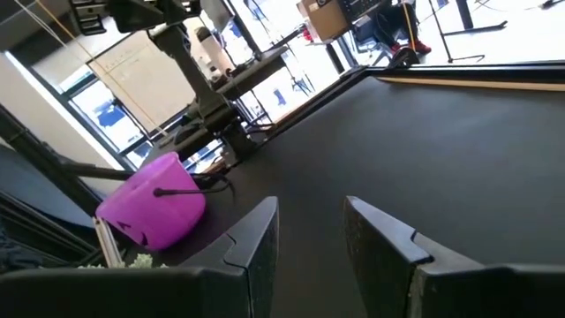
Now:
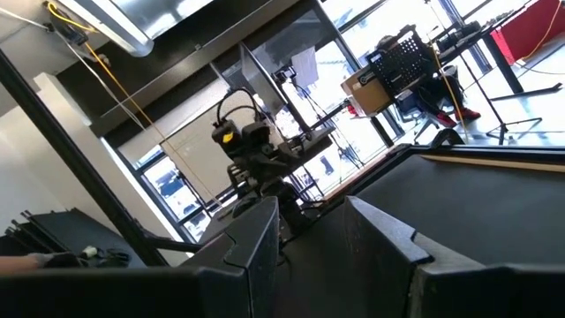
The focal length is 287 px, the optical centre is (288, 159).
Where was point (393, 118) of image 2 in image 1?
[348, 48]
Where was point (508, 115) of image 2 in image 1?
[456, 50]
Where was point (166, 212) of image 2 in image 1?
[105, 143]
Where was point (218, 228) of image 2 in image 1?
[159, 155]
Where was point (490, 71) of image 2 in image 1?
[447, 4]
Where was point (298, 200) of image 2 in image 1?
[244, 123]
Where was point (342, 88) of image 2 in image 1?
[298, 9]
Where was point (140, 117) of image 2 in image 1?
[57, 28]
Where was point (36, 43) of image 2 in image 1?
out of view
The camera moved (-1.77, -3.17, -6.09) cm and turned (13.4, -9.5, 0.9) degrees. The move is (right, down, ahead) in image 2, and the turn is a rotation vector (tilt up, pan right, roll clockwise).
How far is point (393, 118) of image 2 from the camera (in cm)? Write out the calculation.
Same point in image 1: (348, 48)
Lens distortion: small
With the camera's turn undone = (348, 48) rotated by (-13.4, 9.5, -0.9) degrees = (393, 115)
Shift in y = 115 - 118 = -3 px, too small to triangulate
Depth ~ 351.8 cm
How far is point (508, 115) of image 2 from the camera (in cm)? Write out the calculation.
Same point in image 1: (456, 50)
Lens distortion: small
With the camera's turn undone = (456, 50) rotated by (-13.4, 9.5, -0.9) degrees = (512, 111)
Shift in x = 512 - 508 = 4 px, too small to triangulate
Depth ~ 258.8 cm
